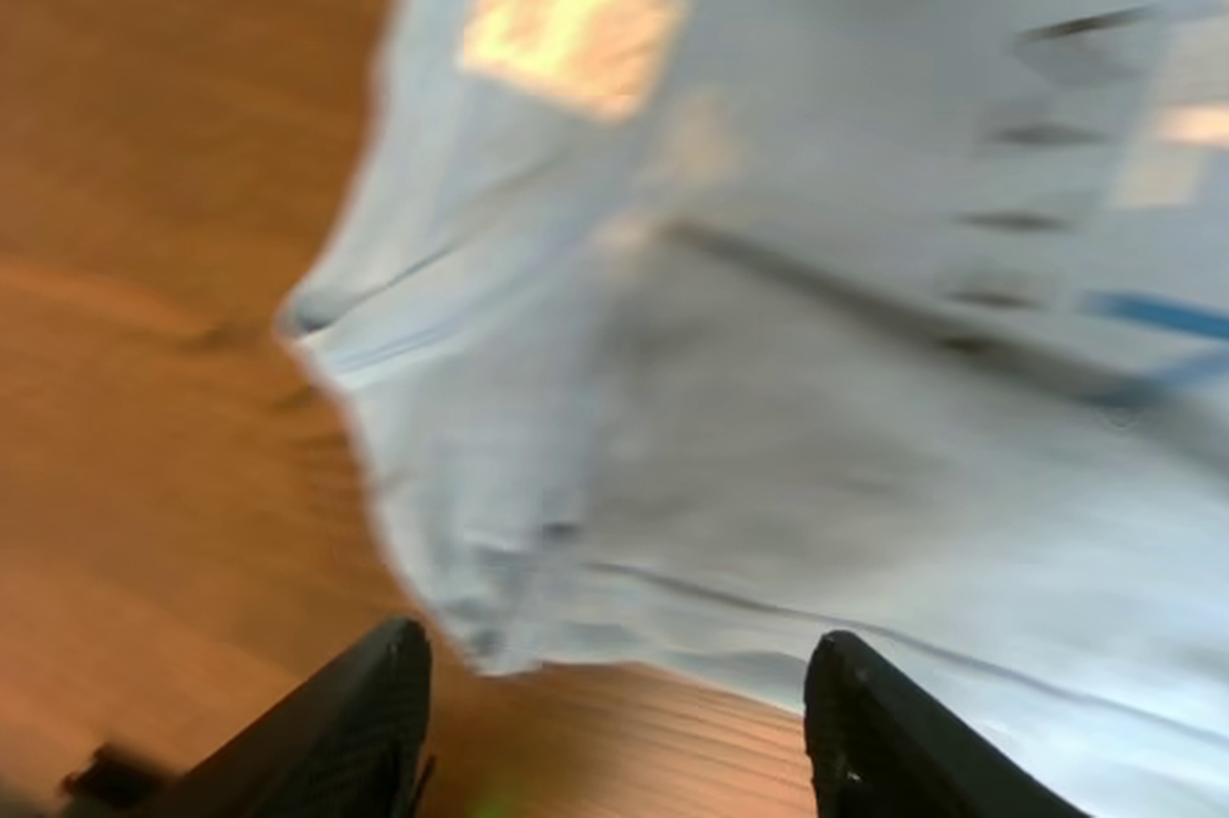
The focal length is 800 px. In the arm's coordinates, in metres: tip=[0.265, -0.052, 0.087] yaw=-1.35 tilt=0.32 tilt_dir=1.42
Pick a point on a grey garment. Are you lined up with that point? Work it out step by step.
Grey garment: at (731, 438)
Spot straight below the gripper: (741, 397)
Offset right in the picture ≈ -0.001 m
Offset up in the picture ≈ -0.011 m
Picture right, in the arm's axes = (cos(yaw), sin(yaw)) = (cos(-1.35), sin(-1.35)) = (0.219, -0.976)
Picture up, in the arm's axes = (-sin(yaw), cos(yaw)) = (0.976, 0.219)
Move = offset right * picture right + offset up * picture up = -0.001 * (0.219, -0.976) + (-0.011) * (0.976, 0.219) = (-0.011, -0.001) m
Goal = tip + move = (0.265, -0.052) + (-0.011, -0.001) = (0.254, -0.053) m
Distance to move = sqrt((-0.011)^2 + (-0.001)^2) = 0.011 m
Lined up (within 0.02 m)? 0.011 < 0.02, so yes
